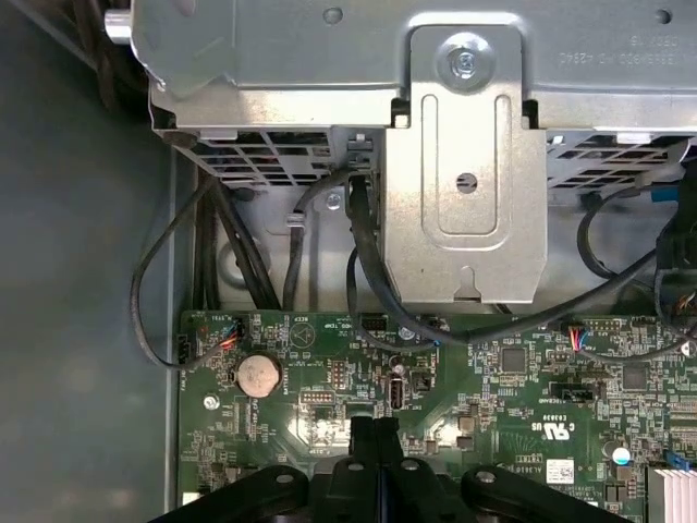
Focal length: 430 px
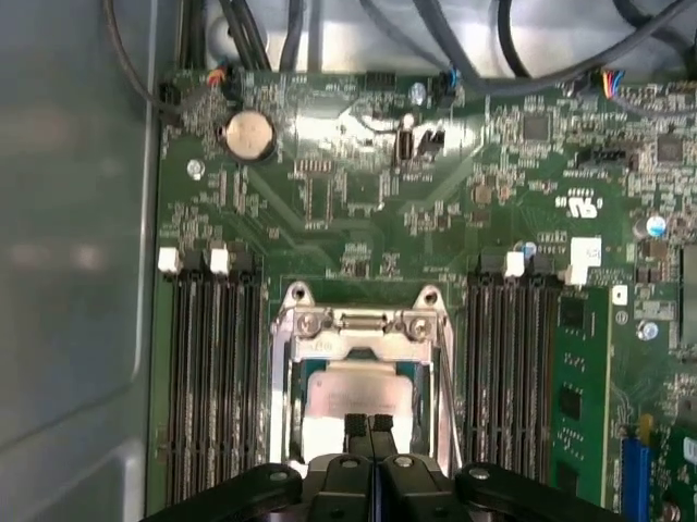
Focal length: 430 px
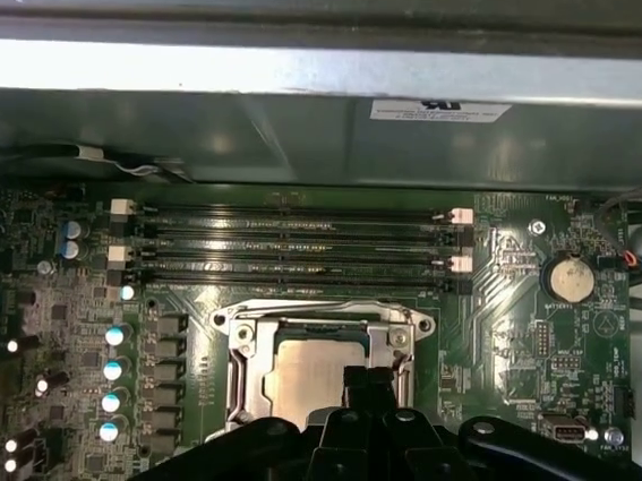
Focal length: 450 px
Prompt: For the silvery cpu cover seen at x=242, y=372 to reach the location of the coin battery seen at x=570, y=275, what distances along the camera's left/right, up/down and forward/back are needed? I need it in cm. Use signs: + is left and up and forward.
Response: -14.7, 4.3, 0.3

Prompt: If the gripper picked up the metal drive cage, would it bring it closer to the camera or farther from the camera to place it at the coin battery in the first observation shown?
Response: farther

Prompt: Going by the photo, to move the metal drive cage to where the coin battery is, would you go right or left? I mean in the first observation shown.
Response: left

